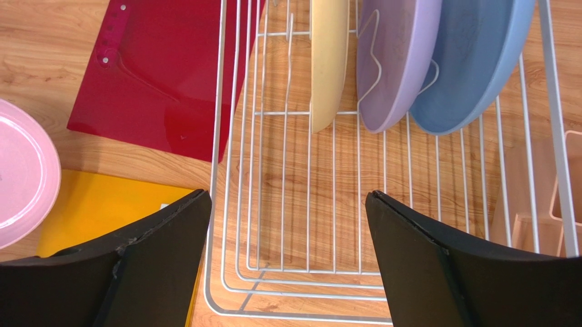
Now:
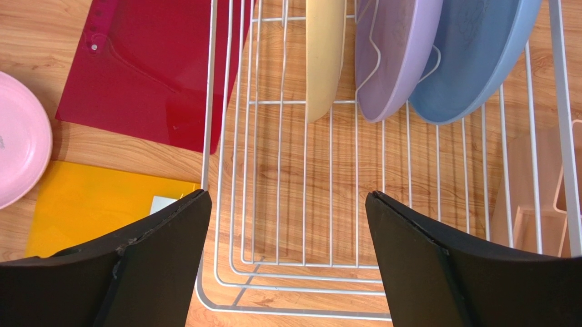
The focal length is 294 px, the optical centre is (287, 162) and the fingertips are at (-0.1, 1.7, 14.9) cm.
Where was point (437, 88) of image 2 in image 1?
[436, 100]
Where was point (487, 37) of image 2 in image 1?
[482, 53]
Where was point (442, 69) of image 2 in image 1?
[440, 82]
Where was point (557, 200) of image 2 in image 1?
[552, 207]
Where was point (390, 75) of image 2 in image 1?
[391, 87]
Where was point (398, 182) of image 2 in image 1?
[399, 191]
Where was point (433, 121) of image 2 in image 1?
[432, 131]
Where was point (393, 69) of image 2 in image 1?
[393, 81]
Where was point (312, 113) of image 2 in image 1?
[317, 124]
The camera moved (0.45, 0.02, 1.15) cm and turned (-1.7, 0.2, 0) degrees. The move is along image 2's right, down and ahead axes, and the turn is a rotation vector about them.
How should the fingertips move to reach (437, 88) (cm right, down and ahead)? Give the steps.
In image 1: (436, 100)
Lens distortion: small
Corrected for the turn = (436, 100) rotated by (1.7, -0.2, 0) degrees = (436, 91)
Disparity in y = 91 - 88 = 3 px, too small to triangulate
Estimated depth ≈ 28.3 cm
Right of the camera ≈ 14.6 cm
Down from the camera ≈ -7.2 cm
Offset = (right, down, depth) - fingertips = (14.6, -7.2, 28.3) - (-0.1, 1.7, 14.9) = (14.7, -8.9, 13.4) cm
Between the fingers? no
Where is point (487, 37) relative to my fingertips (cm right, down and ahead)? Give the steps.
In image 1: (482, 53)
Lens distortion: small
Corrected for the turn = (482, 53) rotated by (1.7, -0.2, 0) degrees = (483, 43)
Disparity in y = 43 - 37 = 6 px, too small to triangulate
Estimated depth ≈ 21.2 cm
Right of the camera ≈ 14.6 cm
Down from the camera ≈ -9.1 cm
Offset = (right, down, depth) - fingertips = (14.6, -9.1, 21.2) - (-0.1, 1.7, 14.9) = (14.7, -10.8, 6.3) cm
Between the fingers? no
